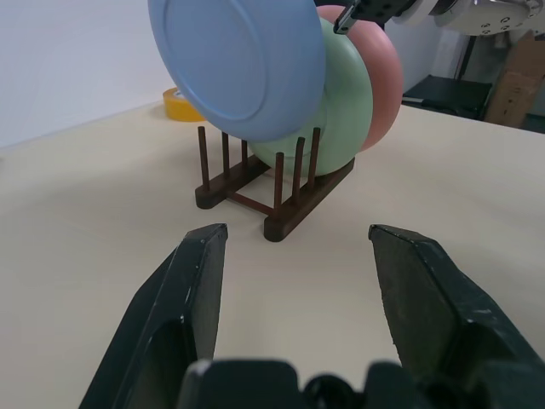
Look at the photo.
What's the z-distance of the pink plate at (x=385, y=80) from the camera in metres? Roughly 0.358 meters.
Tell me the distance between the camera and point (x=410, y=277). I need it in metres. Depth: 0.077 meters.
What's farther from the viewpoint: point (x=349, y=146) or point (x=220, y=38)? Probably point (x=349, y=146).
